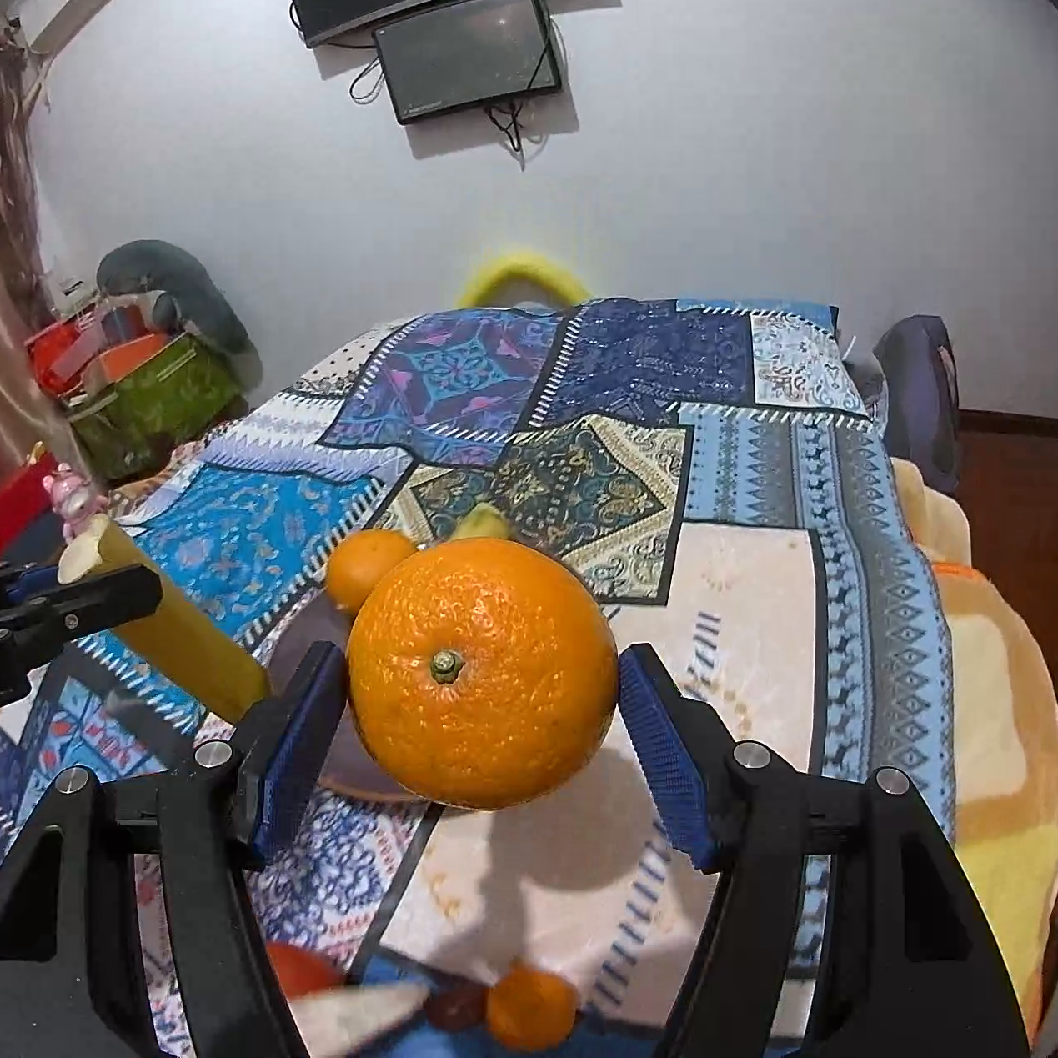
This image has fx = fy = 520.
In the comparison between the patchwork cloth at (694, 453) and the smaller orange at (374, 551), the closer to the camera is the smaller orange.
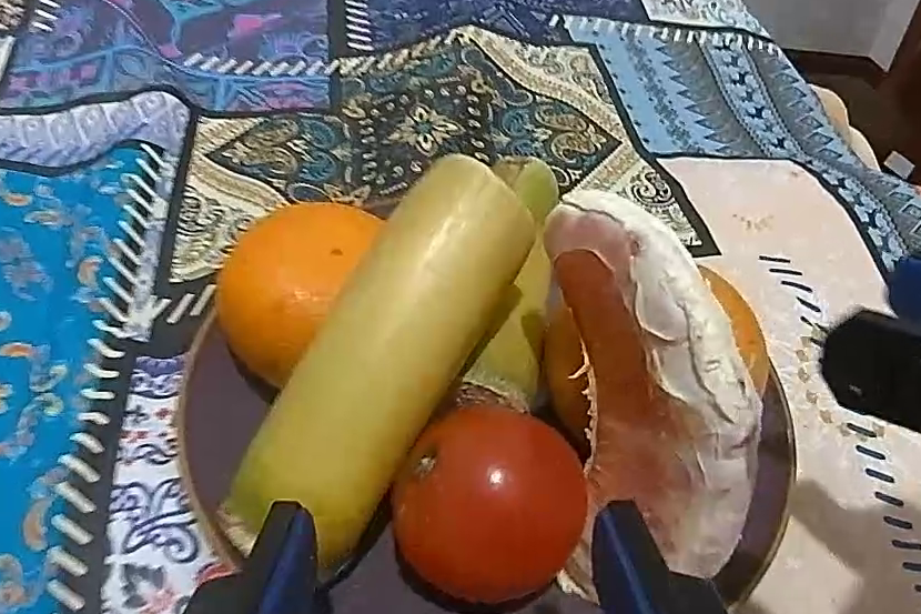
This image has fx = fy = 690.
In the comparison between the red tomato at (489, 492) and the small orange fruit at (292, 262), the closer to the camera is the red tomato.
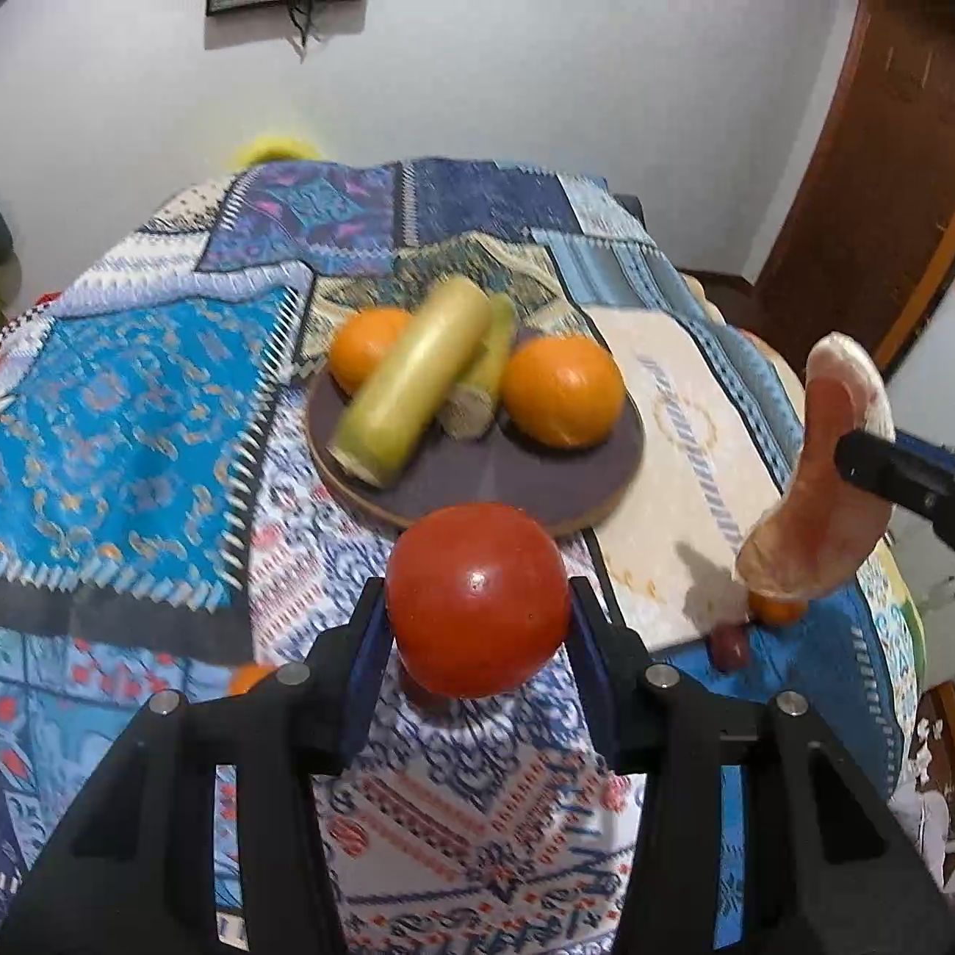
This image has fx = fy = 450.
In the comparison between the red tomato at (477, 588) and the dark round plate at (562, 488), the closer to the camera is the red tomato.
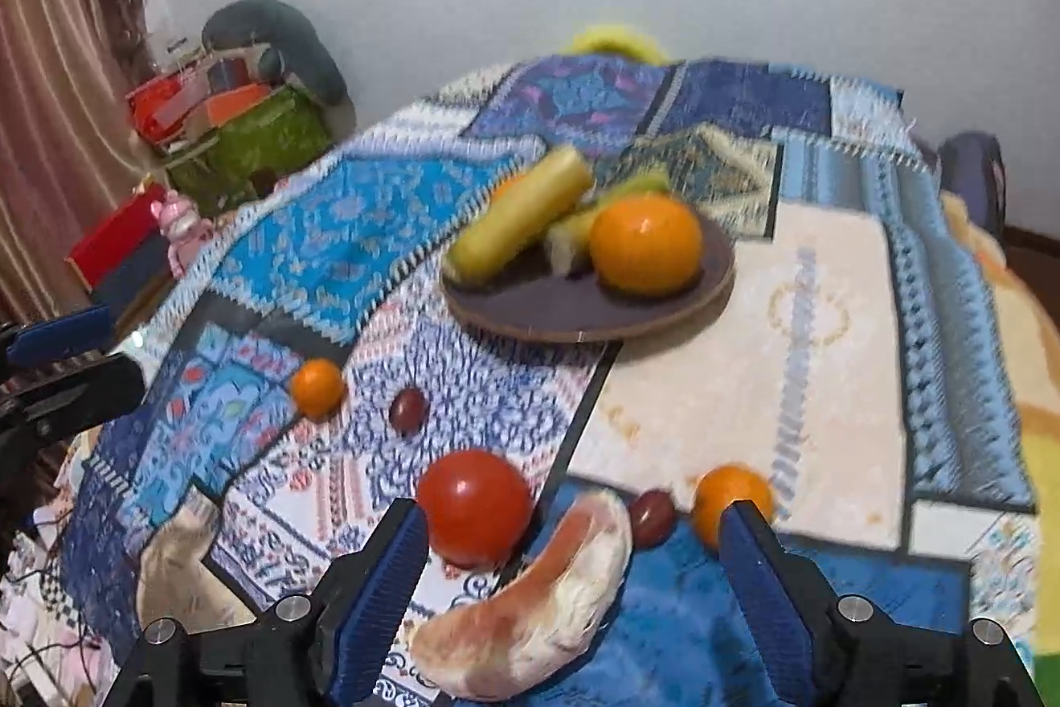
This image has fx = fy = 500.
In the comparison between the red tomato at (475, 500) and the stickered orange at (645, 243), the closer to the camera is the red tomato.
